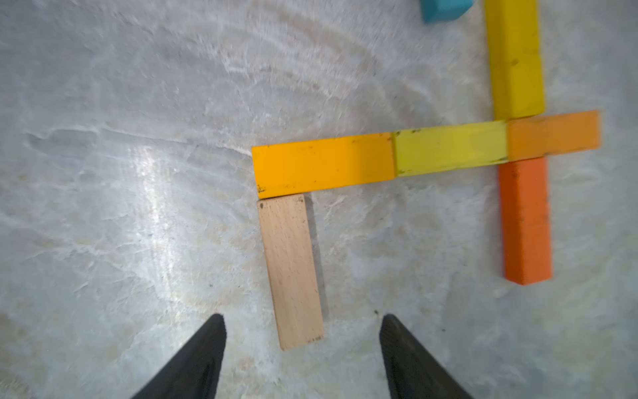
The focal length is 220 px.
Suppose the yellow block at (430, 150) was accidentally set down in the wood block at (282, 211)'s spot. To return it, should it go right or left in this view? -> right
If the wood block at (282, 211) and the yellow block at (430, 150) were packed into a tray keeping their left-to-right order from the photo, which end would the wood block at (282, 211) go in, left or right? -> left
